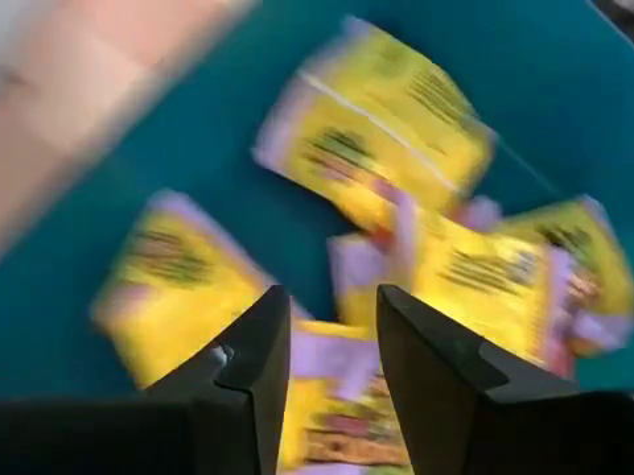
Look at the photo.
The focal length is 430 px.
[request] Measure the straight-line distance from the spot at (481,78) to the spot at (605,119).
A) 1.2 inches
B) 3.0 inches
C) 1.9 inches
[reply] C
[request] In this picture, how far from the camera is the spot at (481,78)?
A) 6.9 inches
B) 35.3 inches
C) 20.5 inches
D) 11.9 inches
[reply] A
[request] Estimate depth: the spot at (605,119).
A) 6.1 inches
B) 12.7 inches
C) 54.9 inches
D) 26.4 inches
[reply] A
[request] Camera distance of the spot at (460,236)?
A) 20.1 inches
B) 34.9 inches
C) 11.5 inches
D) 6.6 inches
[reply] D
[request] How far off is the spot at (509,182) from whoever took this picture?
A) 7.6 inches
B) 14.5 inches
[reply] A
